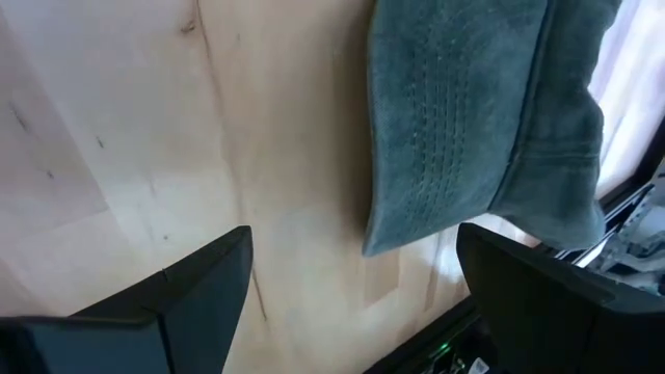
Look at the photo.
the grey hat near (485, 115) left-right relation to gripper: right
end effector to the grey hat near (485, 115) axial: 44 mm
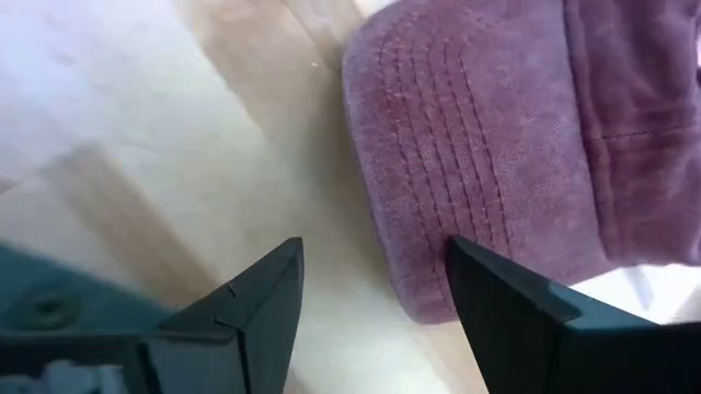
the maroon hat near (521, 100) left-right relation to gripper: right
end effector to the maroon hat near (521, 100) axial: 20 mm
